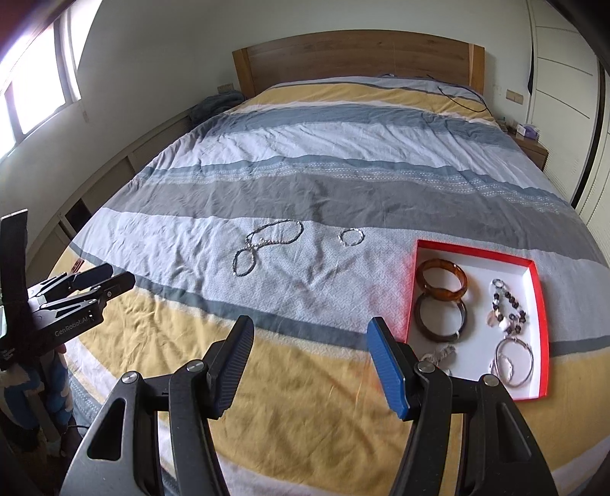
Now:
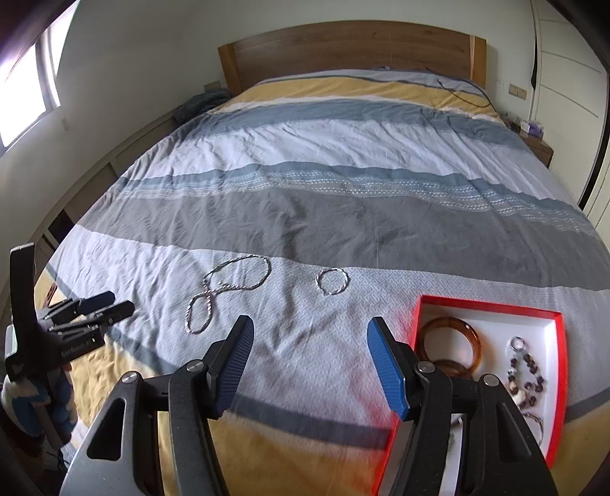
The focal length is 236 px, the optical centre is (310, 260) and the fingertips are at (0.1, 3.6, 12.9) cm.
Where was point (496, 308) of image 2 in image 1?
[476, 252]
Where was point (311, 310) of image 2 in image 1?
[336, 255]
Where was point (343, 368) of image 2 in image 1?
[363, 294]
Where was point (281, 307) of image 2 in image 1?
[313, 254]
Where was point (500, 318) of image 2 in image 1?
[482, 262]
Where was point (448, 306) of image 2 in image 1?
[439, 250]
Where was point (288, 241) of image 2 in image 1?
[315, 210]
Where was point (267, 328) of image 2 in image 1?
[303, 268]
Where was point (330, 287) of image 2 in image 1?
[349, 241]
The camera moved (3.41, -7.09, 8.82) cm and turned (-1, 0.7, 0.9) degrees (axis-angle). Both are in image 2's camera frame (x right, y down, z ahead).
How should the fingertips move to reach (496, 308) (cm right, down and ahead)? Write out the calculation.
Match in image 1: (476, 252)
Lens distortion: too large to triangulate
Depth by eye ~ 19.1 cm
Right of the camera ~ 19.9 cm
Down from the camera ~ 5.3 cm
Offset = (right, down, depth) - fingertips = (19.9, 5.3, 19.1) - (0.1, 3.6, 12.9) = (19.8, 1.7, 6.2) cm
Between the fingers? no
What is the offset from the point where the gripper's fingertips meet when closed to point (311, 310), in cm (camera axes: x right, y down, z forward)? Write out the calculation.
Match in image 1: (336, 255)
Lens distortion: small
Corrected for the turn = (336, 255) rotated by (1, -0.7, -0.9) degrees = (333, 251)
Disparity in y = 251 - 310 = -59 px
Pixels from centre = 251 - 260 = -9 px
Depth = (focal length * move down - pixels from centre * move ahead) / disparity = (236 * (-7.09) - (-9) * 8.82) / (-59) = (-1673.24 - (-79.38)) / (-59) = -1593.86 / (-59) = 27.0 cm
Right of the camera = (x - centre x) * depth / focal length = (311 - 310) * 27.0 / 236 = 0.1 cm
Down from the camera = (y - centre y) * depth / focal length = (310 - 260) * 27.0 / 236 = 5.7 cm
Offset = (right, down, depth) - fingertips = (0.1, 5.7, 27.0) - (0.1, 3.6, 12.9) = (0.0, 2.1, 14.1) cm
Between the fingers? no
